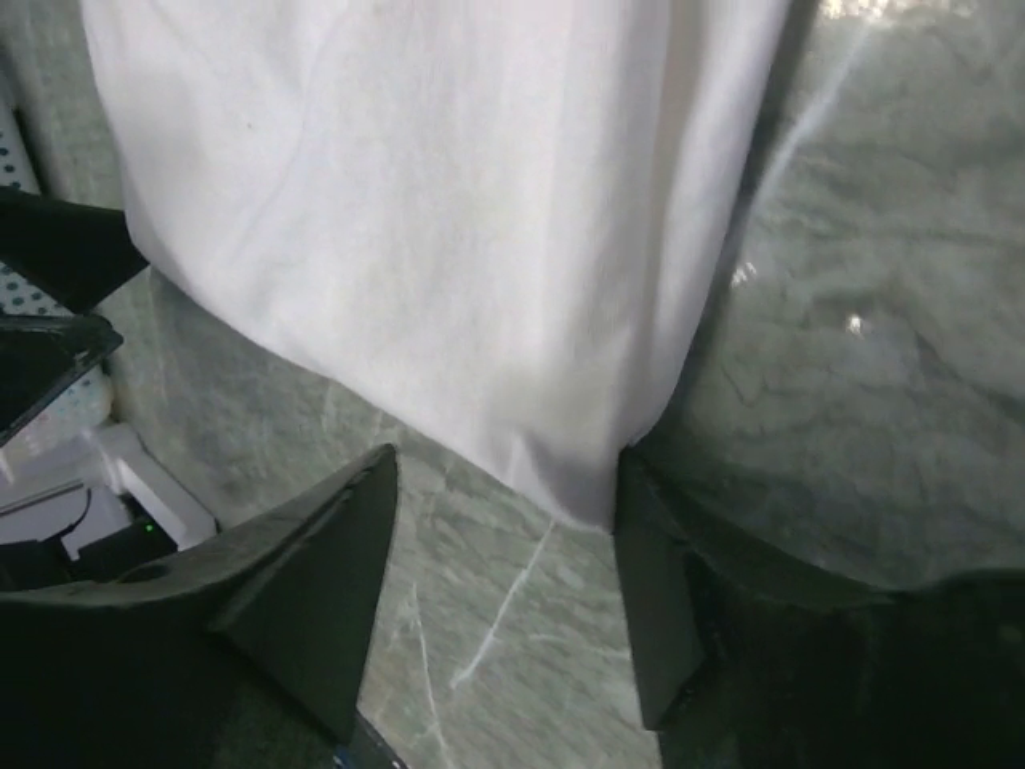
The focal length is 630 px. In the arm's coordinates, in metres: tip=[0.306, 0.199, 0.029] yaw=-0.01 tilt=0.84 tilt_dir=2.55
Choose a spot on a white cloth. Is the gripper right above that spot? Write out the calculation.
White cloth: at (457, 204)
Spot straight below the gripper: (508, 456)
Gap right in the image ≈ -0.019 m
Gap up in the image ≈ 0.056 m
Image right, in the arm's axes = (cos(yaw), sin(yaw)) = (cos(-0.01), sin(-0.01)) = (1.000, -0.010)
Image up, in the arm's axes = (-sin(yaw), cos(yaw)) = (0.010, 1.000)
Move = gap right · image right + gap up · image up = -0.019 · (1.000, -0.010) + 0.056 · (0.010, 1.000) = (-0.018, 0.056) m
Target = tip + move = (0.306, 0.199) + (-0.018, 0.056) = (0.288, 0.255) m
Length of the move = √((-0.018)² + 0.056²) = 0.059 m
Lined up (within 0.02 m)? 0.059 ≥ 0.02, so no
